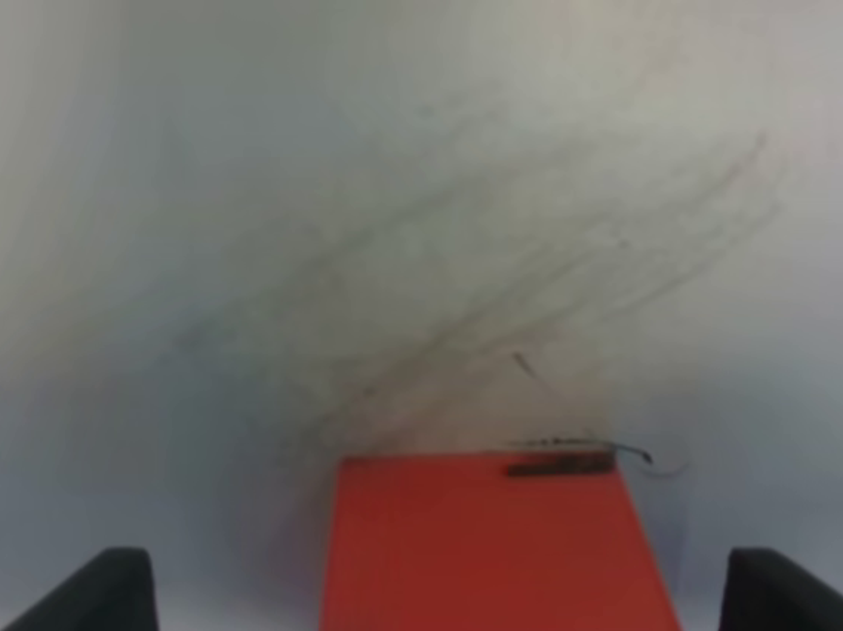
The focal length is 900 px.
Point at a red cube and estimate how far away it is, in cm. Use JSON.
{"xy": [494, 585], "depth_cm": 10.7}
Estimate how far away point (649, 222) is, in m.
0.116
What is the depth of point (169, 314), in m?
0.119
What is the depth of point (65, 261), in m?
0.116
